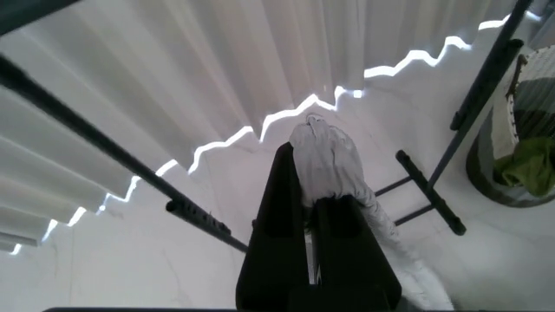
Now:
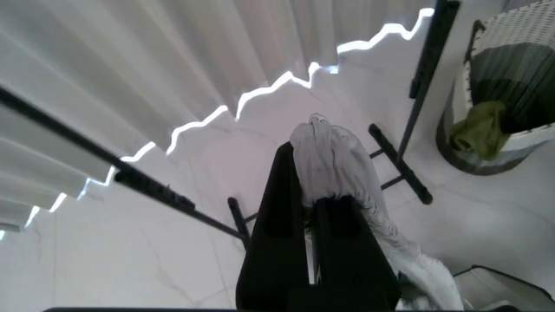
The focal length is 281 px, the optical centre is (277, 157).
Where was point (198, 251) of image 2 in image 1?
[220, 275]
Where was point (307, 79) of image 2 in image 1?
[333, 103]
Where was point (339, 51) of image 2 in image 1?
[366, 76]
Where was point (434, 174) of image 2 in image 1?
[466, 204]
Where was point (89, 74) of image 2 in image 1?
[123, 92]
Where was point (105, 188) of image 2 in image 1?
[124, 204]
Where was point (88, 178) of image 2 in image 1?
[108, 193]
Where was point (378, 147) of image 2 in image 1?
[406, 174]
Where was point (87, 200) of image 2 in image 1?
[106, 216]
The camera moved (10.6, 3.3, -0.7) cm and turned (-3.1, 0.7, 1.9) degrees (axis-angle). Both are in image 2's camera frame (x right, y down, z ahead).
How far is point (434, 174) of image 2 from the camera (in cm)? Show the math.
In image 1: (466, 204)
Lens distortion: small
With the camera's turn undone = (466, 204) rotated by (3.1, -0.7, -1.9) degrees = (461, 182)
Shift in x = 461 - 434 = 27 px
Pixels from centre = 461 - 277 = 184 px
Depth = (focal length × move right - pixels from centre × move ahead) / shift = (281 × 10.6 - 184 × (-0.7)) / 27 = (2978.6 - (-128.8)) / 27 = 3107.4 / 27 = 115.1 cm
